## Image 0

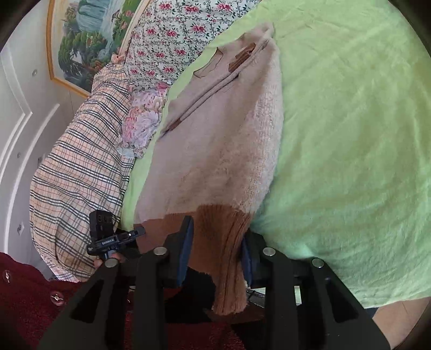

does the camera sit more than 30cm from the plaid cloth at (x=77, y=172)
yes
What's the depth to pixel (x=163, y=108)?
79cm
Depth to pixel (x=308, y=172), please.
9cm
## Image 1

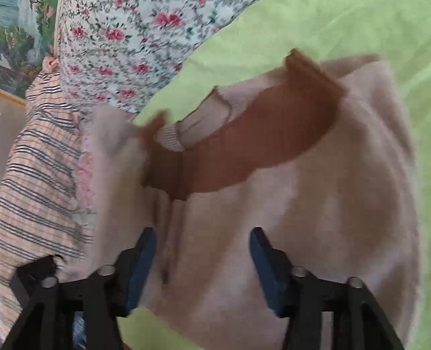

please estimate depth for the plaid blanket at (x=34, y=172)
52cm
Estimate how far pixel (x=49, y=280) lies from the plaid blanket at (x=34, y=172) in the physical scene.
74cm
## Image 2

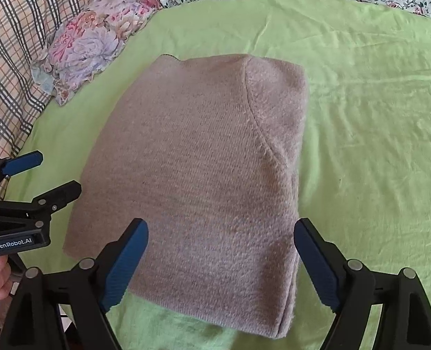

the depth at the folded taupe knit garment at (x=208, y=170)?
17cm
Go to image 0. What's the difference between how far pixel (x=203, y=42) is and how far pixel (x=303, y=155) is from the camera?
42cm
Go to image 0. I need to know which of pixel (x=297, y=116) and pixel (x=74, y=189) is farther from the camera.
pixel (x=74, y=189)
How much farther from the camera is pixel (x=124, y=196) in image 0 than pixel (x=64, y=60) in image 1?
33cm
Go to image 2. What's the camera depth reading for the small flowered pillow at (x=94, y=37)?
46cm
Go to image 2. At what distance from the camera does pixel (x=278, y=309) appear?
12cm
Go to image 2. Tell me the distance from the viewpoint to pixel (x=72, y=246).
18cm
